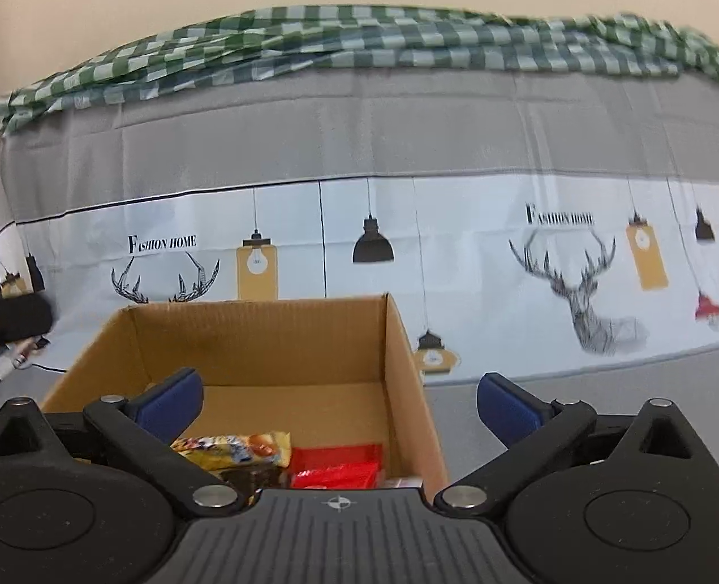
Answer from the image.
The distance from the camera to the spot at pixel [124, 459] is 6.7 centimeters.
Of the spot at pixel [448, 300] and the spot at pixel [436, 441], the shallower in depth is the spot at pixel [436, 441].
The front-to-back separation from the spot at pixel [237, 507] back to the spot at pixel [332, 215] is 53.6 centimeters.
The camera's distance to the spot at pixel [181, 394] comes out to 11.4 centimeters.
